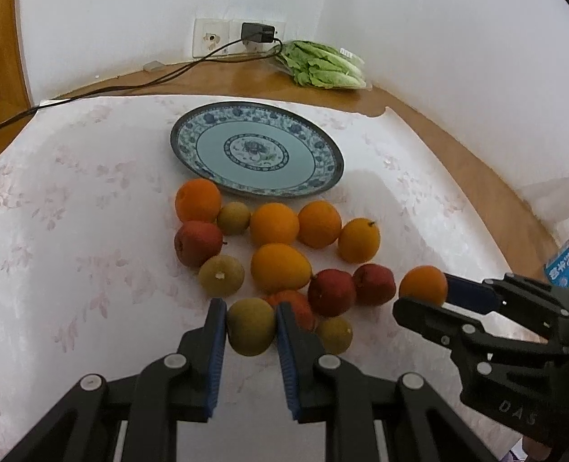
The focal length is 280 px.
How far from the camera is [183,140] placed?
0.248 m

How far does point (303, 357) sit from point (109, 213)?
0.594 feet

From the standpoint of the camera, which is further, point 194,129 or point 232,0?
point 232,0

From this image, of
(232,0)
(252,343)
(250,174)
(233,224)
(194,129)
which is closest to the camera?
(252,343)

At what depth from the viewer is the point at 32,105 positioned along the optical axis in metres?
0.268

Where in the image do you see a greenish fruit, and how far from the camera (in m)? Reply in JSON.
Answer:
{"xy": [251, 326], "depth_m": 0.105}

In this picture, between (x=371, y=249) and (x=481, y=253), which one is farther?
(x=481, y=253)

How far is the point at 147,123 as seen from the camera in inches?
10.95

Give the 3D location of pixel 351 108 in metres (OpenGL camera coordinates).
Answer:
(0.128, 0.222, -0.465)

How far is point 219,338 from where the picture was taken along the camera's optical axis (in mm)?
90

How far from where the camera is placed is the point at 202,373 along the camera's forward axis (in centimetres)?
7.1

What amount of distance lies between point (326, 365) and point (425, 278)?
0.097 m

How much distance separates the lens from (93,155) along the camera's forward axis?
22.0cm

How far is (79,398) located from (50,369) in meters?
0.102

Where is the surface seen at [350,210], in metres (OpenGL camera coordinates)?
(0.063, 0.019, -0.259)

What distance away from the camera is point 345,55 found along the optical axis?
0.512 metres

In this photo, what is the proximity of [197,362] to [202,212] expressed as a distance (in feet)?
0.403

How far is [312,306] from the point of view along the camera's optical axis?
167 mm
